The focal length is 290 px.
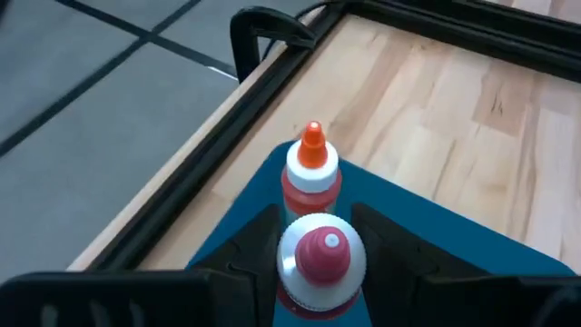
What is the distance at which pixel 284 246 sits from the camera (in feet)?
0.283

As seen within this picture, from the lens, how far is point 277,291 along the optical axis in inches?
3.50

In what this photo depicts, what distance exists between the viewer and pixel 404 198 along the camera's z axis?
0.582ft

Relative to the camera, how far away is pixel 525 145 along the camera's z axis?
27.0cm

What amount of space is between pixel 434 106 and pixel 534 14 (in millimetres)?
190

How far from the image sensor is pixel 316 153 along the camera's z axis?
0.141 metres

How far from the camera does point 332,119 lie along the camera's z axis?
0.295 meters

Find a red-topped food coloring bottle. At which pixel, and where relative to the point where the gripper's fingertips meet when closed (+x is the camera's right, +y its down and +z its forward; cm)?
[320,264], offset (-0.3, 0.7, -3.2)

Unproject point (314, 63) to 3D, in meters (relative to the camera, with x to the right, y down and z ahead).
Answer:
(0.025, -0.120, 0.340)

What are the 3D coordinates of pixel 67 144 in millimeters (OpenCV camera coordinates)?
(-985, -95, 1274)

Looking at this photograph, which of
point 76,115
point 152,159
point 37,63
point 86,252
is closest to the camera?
point 86,252

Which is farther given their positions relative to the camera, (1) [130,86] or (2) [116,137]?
(1) [130,86]

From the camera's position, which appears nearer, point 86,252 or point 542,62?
point 86,252

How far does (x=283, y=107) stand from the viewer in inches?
12.01

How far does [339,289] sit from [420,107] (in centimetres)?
26.5

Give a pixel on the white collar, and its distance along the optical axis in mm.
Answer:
[300, 273], 81 mm

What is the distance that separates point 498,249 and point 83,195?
1.359 m

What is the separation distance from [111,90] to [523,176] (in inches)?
65.44

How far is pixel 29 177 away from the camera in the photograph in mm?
1194
